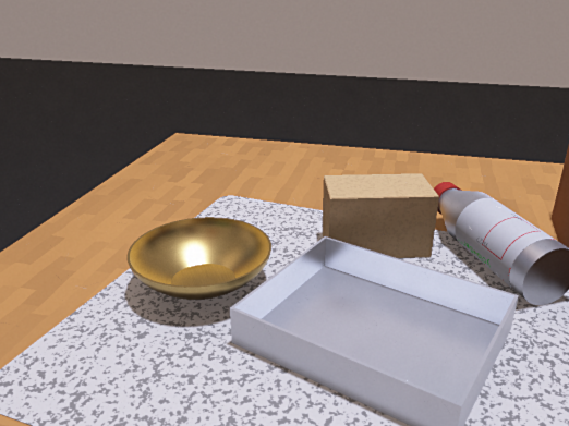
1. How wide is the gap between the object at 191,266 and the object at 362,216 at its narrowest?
2 inches
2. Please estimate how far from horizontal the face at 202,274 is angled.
0 degrees
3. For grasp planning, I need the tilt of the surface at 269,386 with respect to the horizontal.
0 degrees
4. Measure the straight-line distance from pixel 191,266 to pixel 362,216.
6 inches
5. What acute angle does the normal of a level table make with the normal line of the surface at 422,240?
90 degrees
